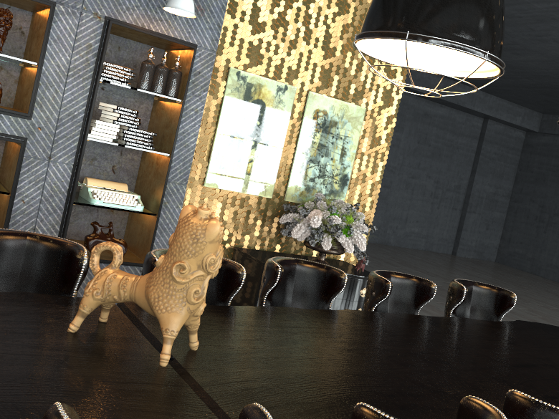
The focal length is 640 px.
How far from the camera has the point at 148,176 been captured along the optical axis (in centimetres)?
543

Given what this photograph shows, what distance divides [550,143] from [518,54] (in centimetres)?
677

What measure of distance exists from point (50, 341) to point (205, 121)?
12.1ft

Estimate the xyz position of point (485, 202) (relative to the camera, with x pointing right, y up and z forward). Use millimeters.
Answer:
(5700, 198, 17435)

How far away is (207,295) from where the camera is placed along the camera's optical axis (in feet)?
10.3

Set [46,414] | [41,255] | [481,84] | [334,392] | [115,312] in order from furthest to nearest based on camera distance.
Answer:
[481,84], [41,255], [115,312], [334,392], [46,414]

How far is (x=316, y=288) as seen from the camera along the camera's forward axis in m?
3.63

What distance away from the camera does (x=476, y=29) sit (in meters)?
2.28

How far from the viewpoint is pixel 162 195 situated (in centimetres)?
512

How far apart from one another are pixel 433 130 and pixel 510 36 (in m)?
6.16

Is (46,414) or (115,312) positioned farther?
(115,312)

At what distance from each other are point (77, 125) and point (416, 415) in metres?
3.51

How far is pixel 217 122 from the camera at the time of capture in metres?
5.60

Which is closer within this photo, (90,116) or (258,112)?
(90,116)

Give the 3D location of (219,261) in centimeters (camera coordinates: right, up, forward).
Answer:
(-20, -17, 213)

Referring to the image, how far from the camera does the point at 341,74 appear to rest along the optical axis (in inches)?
243

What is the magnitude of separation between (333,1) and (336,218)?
6.91 ft

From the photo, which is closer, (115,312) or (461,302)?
(115,312)

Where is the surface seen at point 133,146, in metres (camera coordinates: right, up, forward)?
(-1.14, 0.49, 4.98)

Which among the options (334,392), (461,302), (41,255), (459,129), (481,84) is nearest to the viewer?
(334,392)

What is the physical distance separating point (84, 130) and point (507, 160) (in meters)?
15.1

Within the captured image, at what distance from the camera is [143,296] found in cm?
214

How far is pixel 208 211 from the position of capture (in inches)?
81.9
